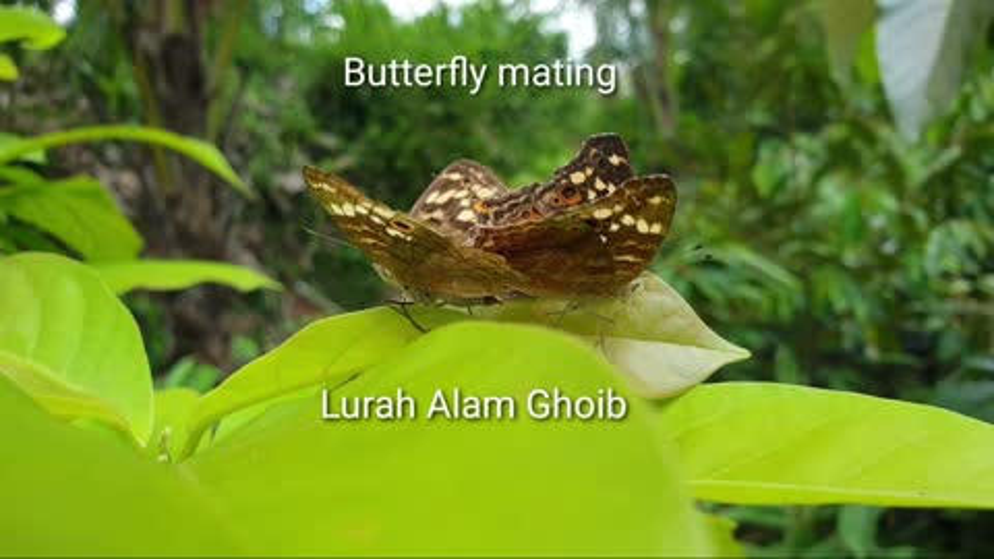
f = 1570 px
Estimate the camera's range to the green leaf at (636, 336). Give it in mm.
227 millimeters
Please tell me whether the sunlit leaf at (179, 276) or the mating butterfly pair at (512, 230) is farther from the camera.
the sunlit leaf
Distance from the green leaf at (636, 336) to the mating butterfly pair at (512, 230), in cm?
2.4 centimeters
